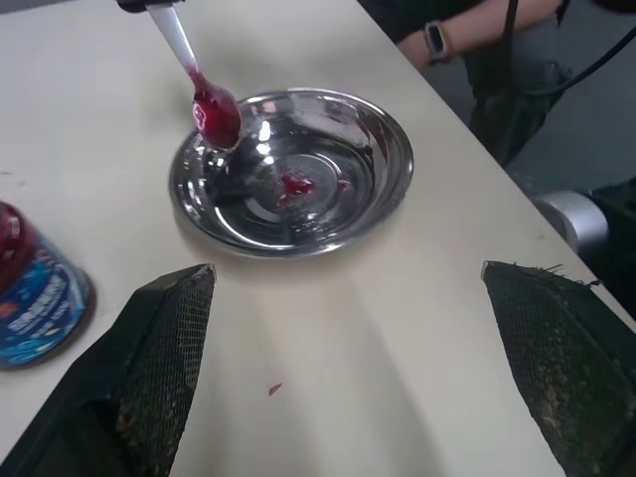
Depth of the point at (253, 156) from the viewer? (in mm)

approx. 258 mm

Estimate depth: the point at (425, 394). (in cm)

approx. 16.8 cm

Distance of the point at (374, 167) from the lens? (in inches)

approx. 9.5 in

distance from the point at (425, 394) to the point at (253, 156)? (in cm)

approx. 17.5 cm

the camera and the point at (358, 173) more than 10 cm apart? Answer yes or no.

yes

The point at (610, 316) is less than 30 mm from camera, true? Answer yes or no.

no

